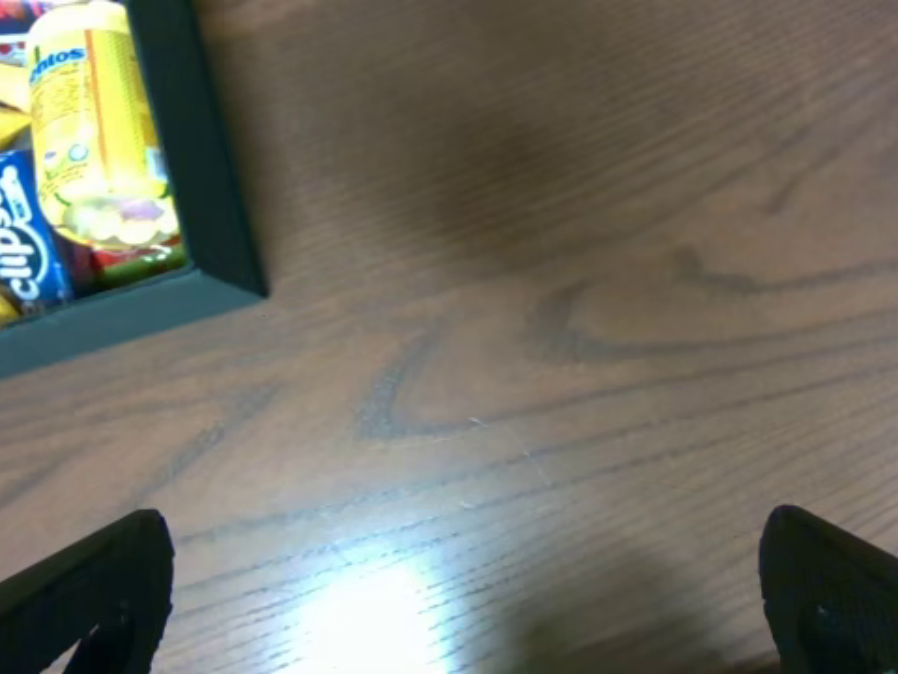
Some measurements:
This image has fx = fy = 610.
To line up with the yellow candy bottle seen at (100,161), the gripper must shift left.
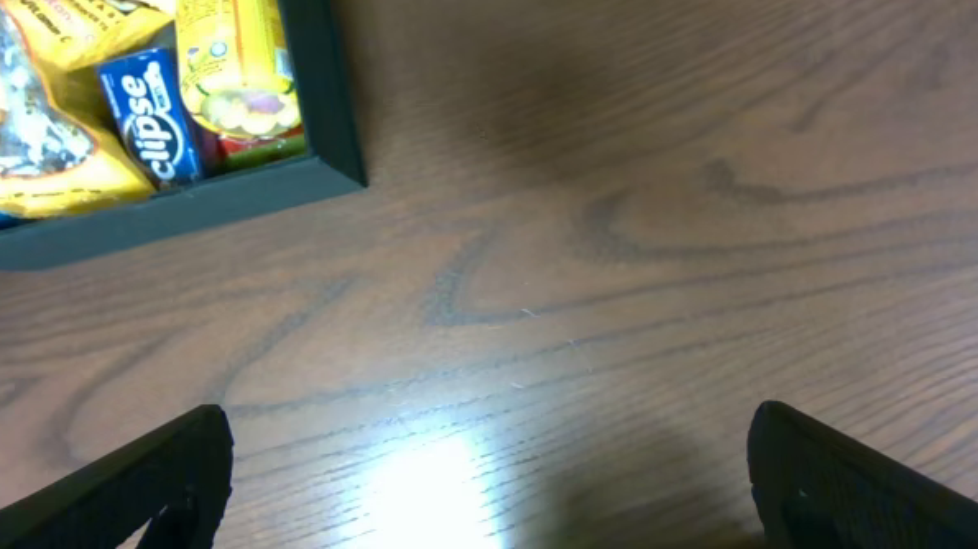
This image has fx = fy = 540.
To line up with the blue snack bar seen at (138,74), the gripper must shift left.
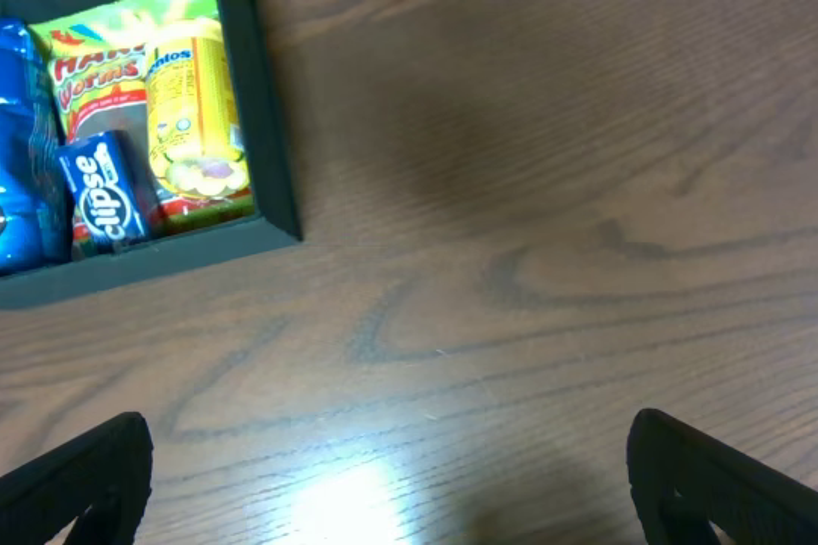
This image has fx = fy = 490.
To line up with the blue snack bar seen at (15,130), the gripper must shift left.
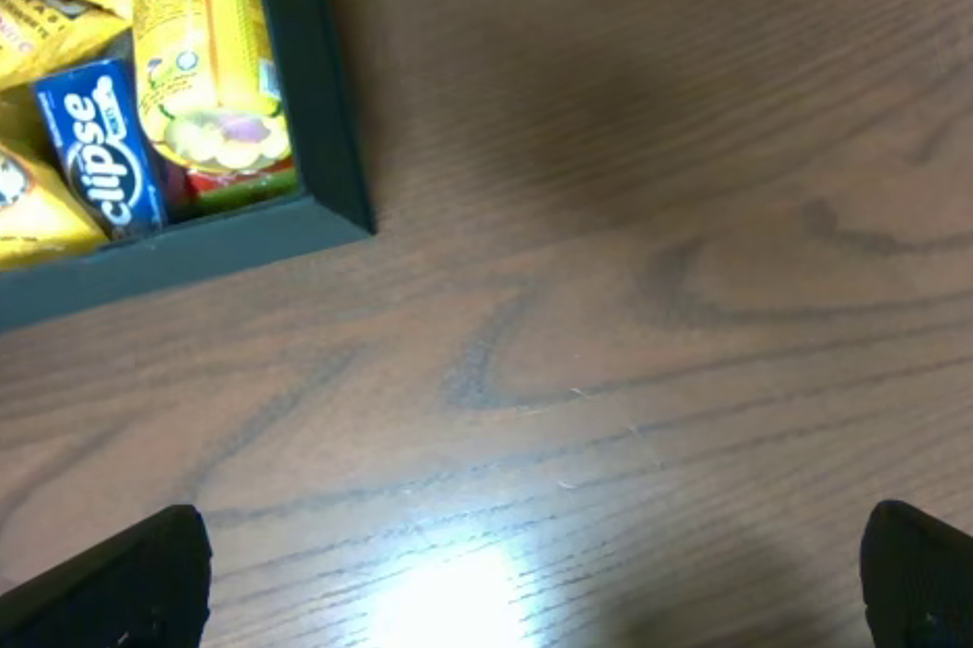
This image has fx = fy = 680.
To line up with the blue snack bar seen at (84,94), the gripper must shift left.
